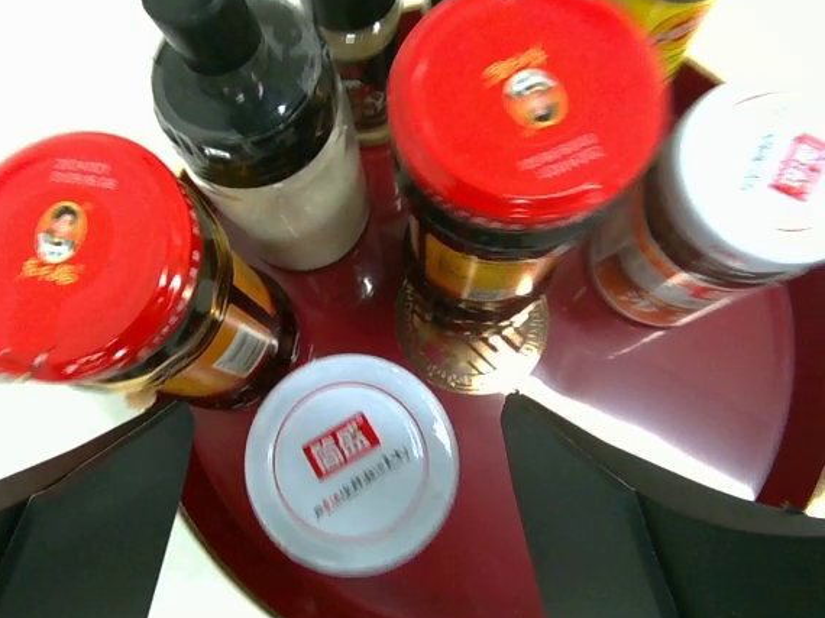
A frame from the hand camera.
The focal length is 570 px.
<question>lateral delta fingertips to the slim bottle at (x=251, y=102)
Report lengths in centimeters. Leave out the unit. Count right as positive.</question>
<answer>-2.8</answer>
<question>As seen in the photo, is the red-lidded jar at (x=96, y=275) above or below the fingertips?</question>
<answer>above</answer>
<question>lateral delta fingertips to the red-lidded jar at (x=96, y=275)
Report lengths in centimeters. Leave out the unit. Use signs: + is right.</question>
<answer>-5.9</answer>
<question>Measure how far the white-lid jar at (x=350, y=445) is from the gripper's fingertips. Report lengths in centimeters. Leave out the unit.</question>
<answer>1.6</answer>
